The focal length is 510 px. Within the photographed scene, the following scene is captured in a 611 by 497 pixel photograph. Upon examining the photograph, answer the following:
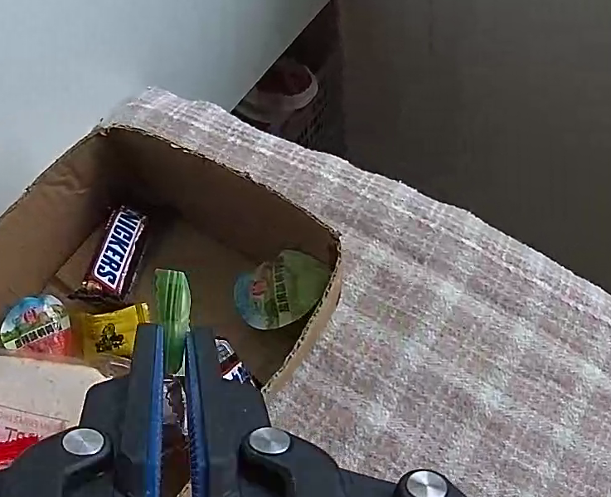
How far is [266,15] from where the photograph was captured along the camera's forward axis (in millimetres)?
511

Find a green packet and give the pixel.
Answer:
(172, 299)

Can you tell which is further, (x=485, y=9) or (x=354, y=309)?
(x=485, y=9)

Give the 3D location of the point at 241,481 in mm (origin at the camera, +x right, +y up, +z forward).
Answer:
(-9, -39, 80)

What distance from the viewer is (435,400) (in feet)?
0.821

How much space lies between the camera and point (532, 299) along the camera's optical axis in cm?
27.1

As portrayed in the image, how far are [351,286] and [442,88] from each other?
504 mm

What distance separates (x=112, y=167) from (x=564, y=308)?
0.284m

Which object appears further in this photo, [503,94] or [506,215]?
[506,215]

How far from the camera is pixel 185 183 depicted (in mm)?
281

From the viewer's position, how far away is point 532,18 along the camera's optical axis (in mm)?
524

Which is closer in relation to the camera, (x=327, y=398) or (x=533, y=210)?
(x=327, y=398)

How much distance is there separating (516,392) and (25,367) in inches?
10.08

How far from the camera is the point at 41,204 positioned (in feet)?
0.867

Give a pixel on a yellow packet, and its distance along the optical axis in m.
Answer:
[112, 333], 0.256 m

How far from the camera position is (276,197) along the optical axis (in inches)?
9.46

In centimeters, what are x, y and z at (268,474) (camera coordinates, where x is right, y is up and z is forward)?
(-0.4, -3.8, 8.1)

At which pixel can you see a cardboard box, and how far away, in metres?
(31, 202), 0.259 metres

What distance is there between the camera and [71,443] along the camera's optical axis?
0.247ft

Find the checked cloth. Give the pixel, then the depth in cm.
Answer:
[537,393], 24.7 cm

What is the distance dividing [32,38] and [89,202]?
0.390 ft
